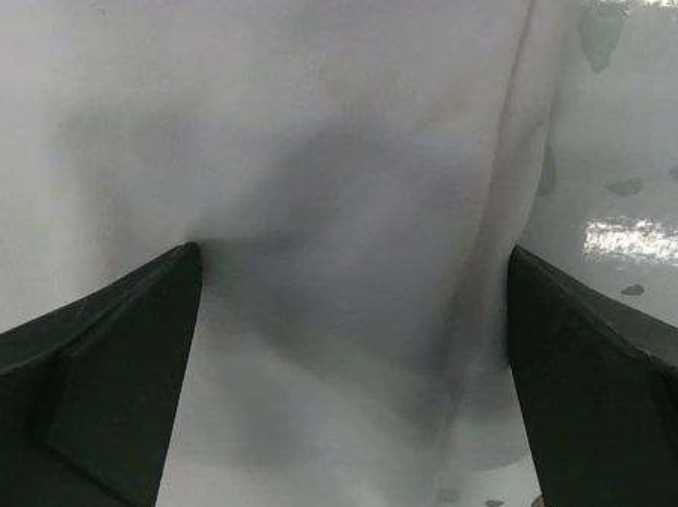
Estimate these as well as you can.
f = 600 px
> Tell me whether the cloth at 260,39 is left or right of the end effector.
left
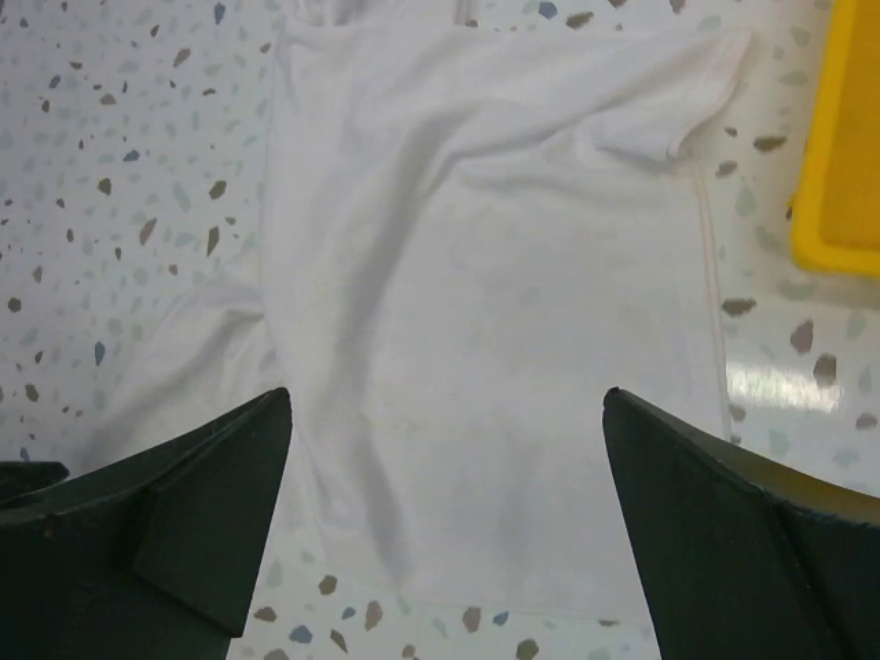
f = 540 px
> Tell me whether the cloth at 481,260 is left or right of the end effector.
right
